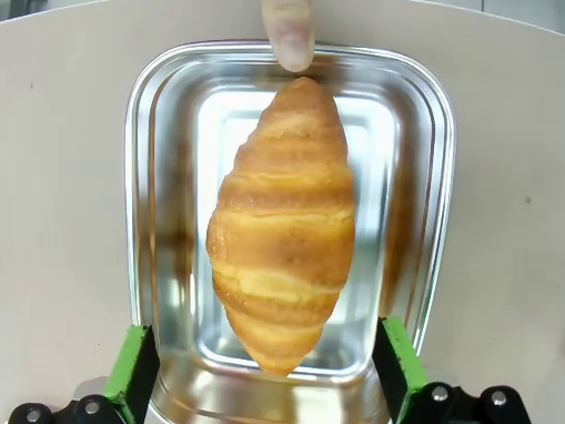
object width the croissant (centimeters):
6
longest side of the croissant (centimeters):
13
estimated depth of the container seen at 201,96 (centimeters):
19
